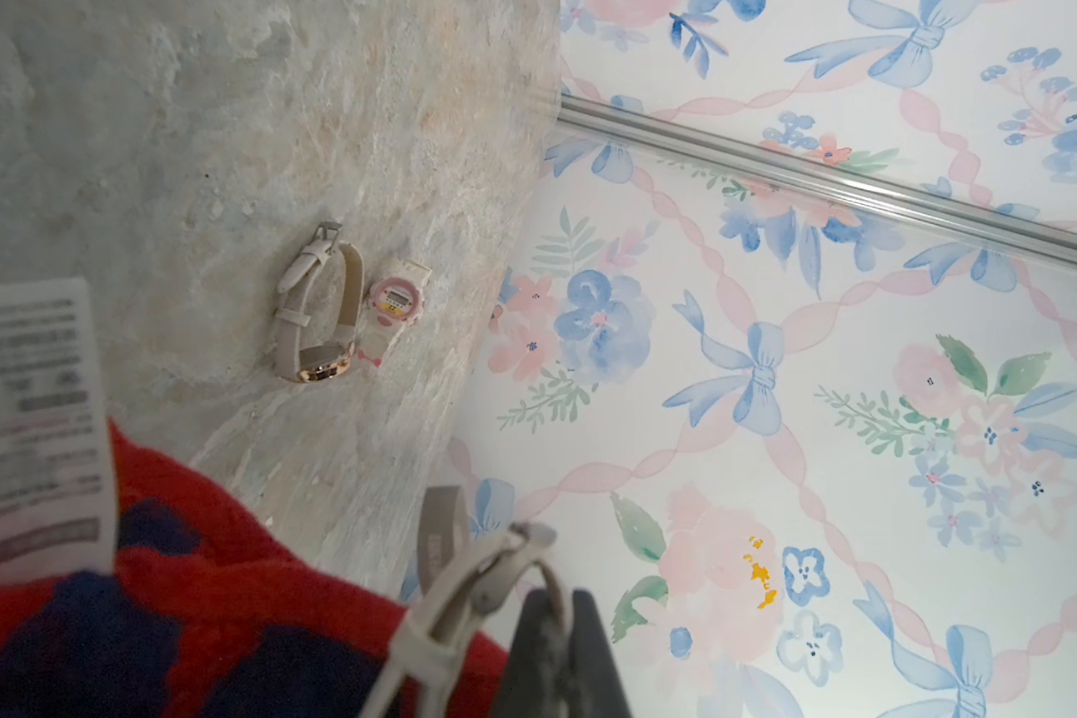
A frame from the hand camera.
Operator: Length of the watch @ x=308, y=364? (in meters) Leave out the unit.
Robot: 0.071
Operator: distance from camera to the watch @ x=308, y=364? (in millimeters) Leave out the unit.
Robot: 259
